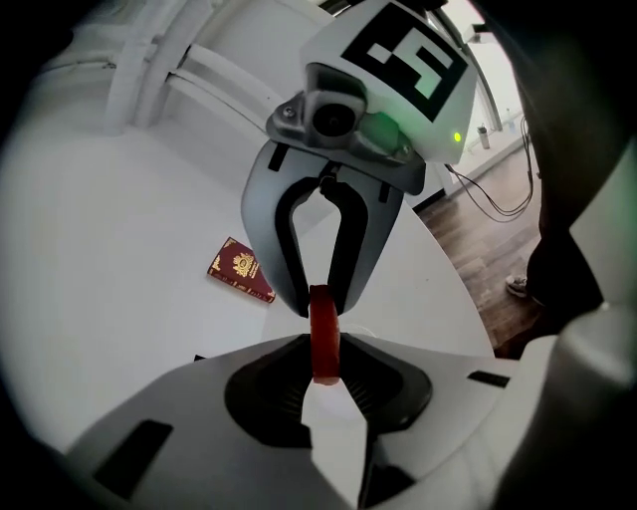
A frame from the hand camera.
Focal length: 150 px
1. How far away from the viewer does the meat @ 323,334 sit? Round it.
0.07 meters
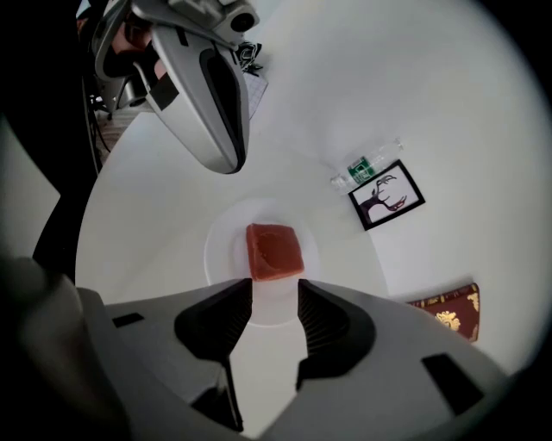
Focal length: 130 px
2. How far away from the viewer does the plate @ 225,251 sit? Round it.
0.12 meters
